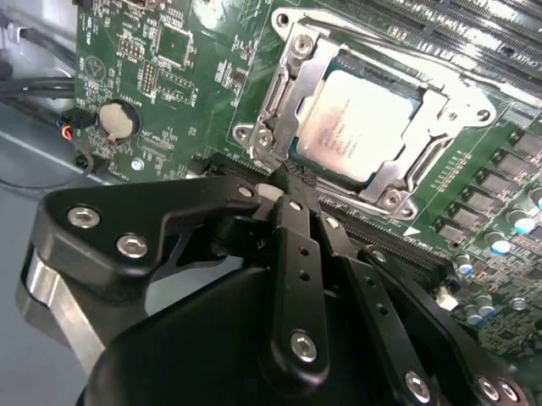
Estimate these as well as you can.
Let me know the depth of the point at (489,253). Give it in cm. About 17.3 cm.
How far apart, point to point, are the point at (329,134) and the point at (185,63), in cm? About 7.7 cm.
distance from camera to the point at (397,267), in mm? About 117 mm.
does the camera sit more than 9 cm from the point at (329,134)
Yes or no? Yes.
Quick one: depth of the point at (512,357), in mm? About 204 mm.
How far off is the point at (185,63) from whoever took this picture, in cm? About 16.2 cm.
